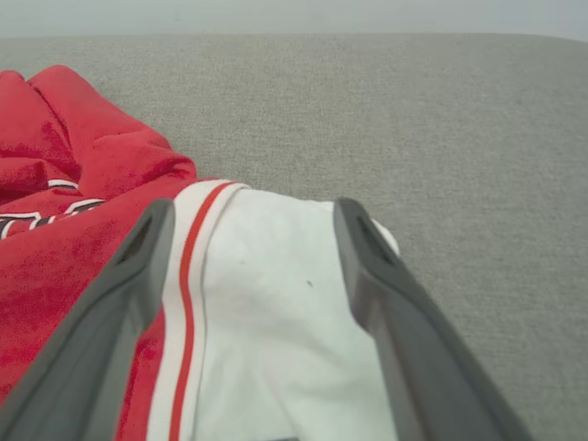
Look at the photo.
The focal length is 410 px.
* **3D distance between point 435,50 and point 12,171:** 13.1 inches
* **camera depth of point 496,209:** 8.9 inches
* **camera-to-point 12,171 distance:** 7.5 inches
